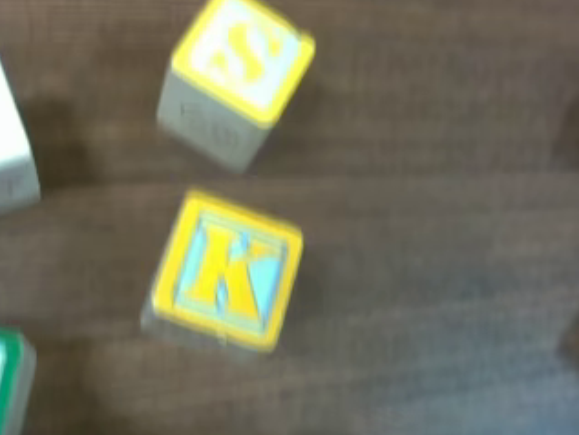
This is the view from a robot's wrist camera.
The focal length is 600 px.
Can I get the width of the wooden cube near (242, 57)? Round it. I'd say 0.03 meters.
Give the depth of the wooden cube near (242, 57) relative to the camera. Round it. Close to 0.15 meters.
